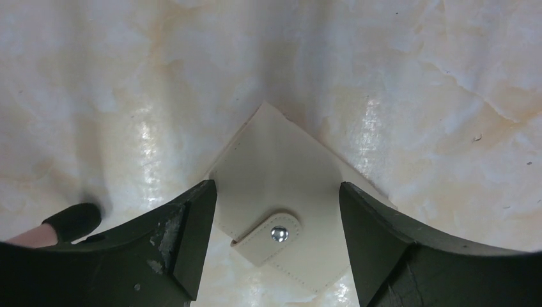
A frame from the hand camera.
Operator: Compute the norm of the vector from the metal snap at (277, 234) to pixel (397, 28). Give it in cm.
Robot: Approximately 12.9 cm
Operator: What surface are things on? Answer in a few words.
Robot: A shiny, marble-patterned surface
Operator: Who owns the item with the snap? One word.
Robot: Unknown
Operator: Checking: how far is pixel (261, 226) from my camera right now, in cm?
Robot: Approximately 15.6 cm
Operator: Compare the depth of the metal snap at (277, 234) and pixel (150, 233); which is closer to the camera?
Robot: Pixel (150, 233)
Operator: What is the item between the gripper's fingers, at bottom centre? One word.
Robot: Wallet
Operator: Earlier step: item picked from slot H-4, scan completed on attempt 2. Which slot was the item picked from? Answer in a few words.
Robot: Slot H-4
